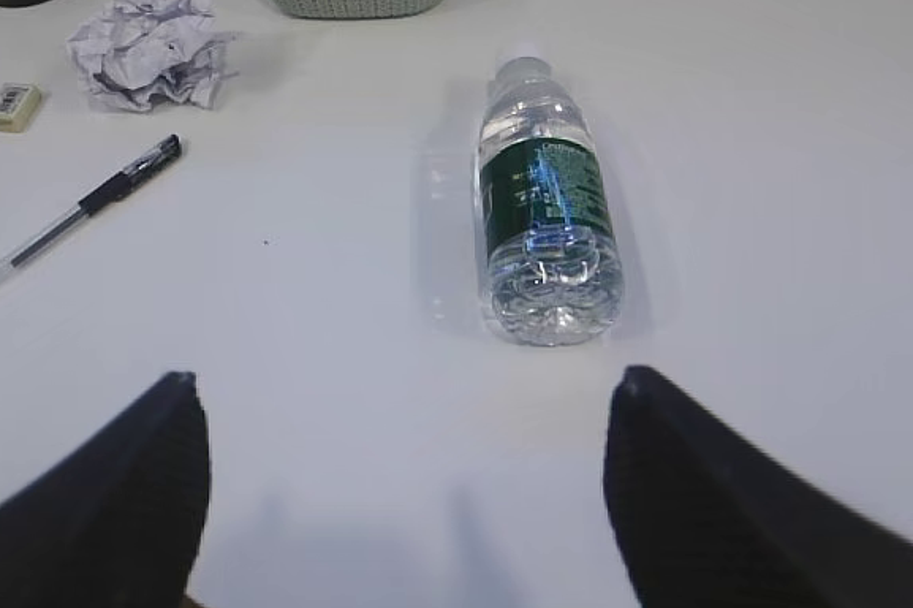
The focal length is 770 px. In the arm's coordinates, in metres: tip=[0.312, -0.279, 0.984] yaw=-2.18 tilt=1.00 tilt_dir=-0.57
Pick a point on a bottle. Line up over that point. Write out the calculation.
Bottle: at (540, 217)
Going straight down, the gripper lands at: (430, 596)
Error right in the image ≈ 0.055 m
Error up in the image ≈ 0.145 m
Image right, in the arm's axes = (cos(yaw), sin(yaw)) = (cos(-2.18), sin(-2.18)) = (-0.572, -0.820)
Image up, in the arm's axes = (-sin(yaw), cos(yaw)) = (0.820, -0.572)
Move = error right × image right + error up × image up = 0.055 × (-0.572, -0.820) + 0.145 × (0.820, -0.572) = (0.087, -0.128) m
Goal = tip + move = (0.312, -0.279) + (0.087, -0.128) = (0.399, -0.407) m
Length of the move = √(0.087² + (-0.128)²) = 0.155 m
Lined up before moving (within 0.02 m)? 0.155 ≥ 0.02, so no
